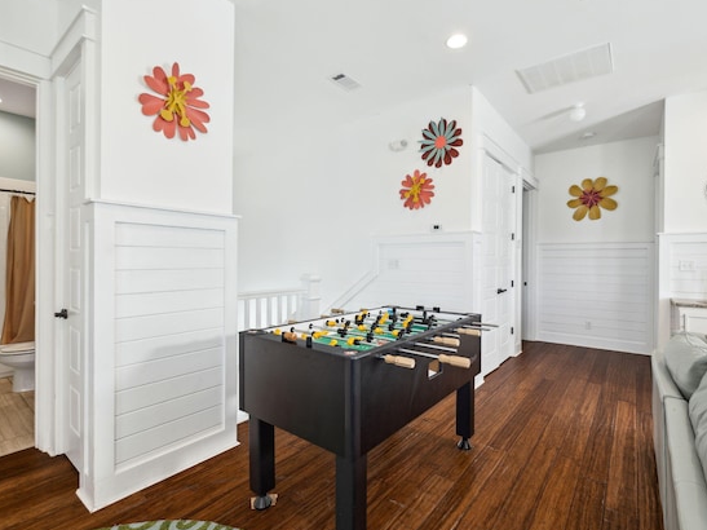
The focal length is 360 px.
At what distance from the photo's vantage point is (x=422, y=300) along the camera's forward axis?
11.6ft

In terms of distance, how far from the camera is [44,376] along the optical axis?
7.22ft

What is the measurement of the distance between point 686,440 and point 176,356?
86.7 inches

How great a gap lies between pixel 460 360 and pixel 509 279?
10.4 feet

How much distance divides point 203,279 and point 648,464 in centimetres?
281

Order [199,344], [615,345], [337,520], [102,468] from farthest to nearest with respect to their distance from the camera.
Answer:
[615,345] → [199,344] → [102,468] → [337,520]

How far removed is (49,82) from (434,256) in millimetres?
3044

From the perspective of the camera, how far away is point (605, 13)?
228cm

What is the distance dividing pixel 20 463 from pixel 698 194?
5.56 meters

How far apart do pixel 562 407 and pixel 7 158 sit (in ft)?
18.5

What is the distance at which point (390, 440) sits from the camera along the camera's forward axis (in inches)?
94.4

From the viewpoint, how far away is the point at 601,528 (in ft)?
5.22

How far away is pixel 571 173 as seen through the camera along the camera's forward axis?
4952 mm

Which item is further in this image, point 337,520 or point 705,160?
point 705,160

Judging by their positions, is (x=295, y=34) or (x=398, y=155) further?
(x=398, y=155)

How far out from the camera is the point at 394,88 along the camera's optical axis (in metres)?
3.32

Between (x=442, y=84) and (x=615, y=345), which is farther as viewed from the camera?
(x=615, y=345)

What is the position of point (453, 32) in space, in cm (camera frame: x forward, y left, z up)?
(250, -69, 161)

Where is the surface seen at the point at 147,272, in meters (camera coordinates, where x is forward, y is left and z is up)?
(1.90, 1.07, -0.04)

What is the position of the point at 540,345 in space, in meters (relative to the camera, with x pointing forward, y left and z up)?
(4.95, -2.59, -1.11)

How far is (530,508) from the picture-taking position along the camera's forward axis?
1.73 meters

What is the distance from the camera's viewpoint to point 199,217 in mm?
2091

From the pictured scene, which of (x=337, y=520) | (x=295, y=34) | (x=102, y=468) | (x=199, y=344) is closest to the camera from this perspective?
(x=337, y=520)
